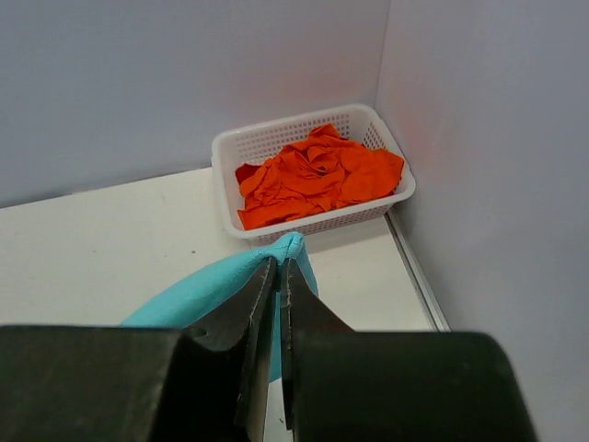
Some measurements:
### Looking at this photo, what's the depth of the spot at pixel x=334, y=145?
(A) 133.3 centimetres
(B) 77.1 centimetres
B

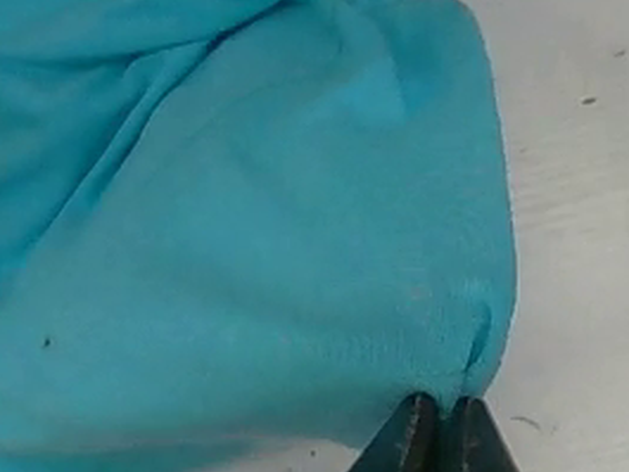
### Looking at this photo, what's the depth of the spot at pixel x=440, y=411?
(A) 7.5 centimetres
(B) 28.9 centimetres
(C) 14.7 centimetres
C

